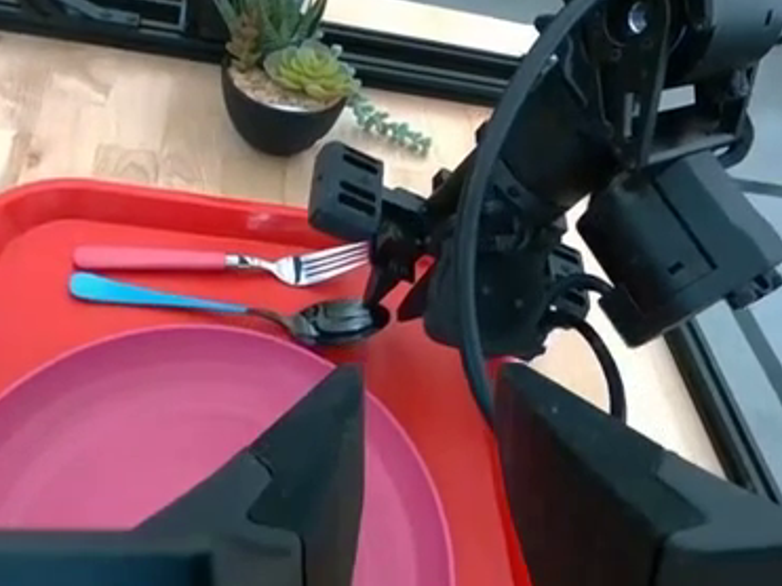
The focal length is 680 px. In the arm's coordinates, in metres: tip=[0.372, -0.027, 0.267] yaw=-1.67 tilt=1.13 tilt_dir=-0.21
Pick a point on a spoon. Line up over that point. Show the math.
Spoon: at (338, 321)
Where the gripper would land: below the image
Offset right in the image: about 0.031 m
Offset up in the image: about 0.212 m
Image right, in the arm's axes = (cos(yaw), sin(yaw)) = (cos(-1.67), sin(-1.67)) = (-0.099, -0.995)
Image up, in the arm's axes = (-sin(yaw), cos(yaw)) = (0.995, -0.099)
Move = offset right * image right + offset up * image up = 0.031 * (-0.099, -0.995) + 0.212 * (0.995, -0.099) = (0.208, -0.052) m
Target = tip + move = (0.372, -0.027) + (0.208, -0.052) = (0.580, -0.079) m
Length of the move = sqrt(0.208^2 + (-0.052)^2) = 0.214 m
Already lined up (within 0.02 m)? 0.214 >= 0.02, so no
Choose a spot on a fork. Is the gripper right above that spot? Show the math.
Fork: at (308, 268)
Where the gripper would land: below the image
Offset right in the image: about 0.012 m
Offset up in the image: about 0.265 m
Image right, in the arm's axes = (cos(yaw), sin(yaw)) = (cos(-1.67), sin(-1.67)) = (-0.099, -0.995)
Image up, in the arm's axes = (-sin(yaw), cos(yaw)) = (0.995, -0.099)
Move = offset right * image right + offset up * image up = 0.012 * (-0.099, -0.995) + 0.265 * (0.995, -0.099) = (0.262, -0.038) m
Target = tip + move = (0.372, -0.027) + (0.262, -0.038) = (0.634, -0.065) m
Length of the move = sqrt(0.262^2 + (-0.038)^2) = 0.265 m
Lined up (within 0.02 m)? 0.265 >= 0.02, so no
